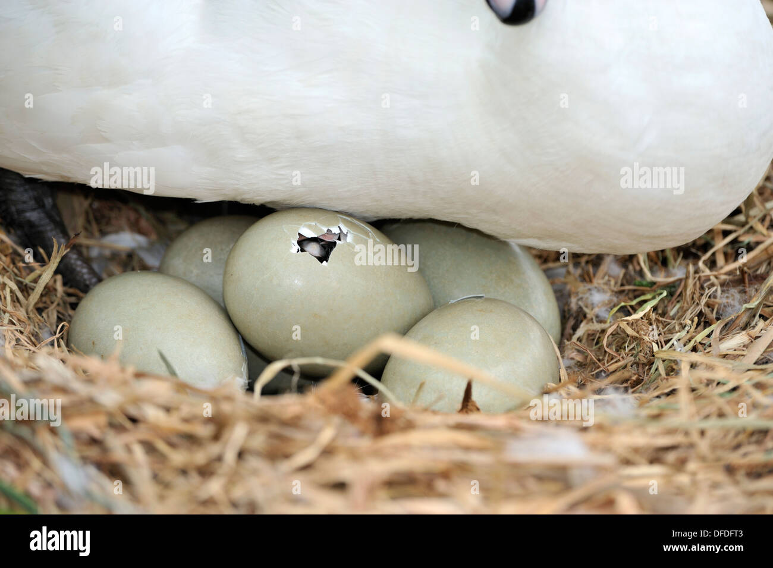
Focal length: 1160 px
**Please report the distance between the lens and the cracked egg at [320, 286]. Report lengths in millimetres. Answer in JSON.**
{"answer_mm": 563}

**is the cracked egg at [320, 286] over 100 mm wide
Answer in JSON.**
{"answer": false}

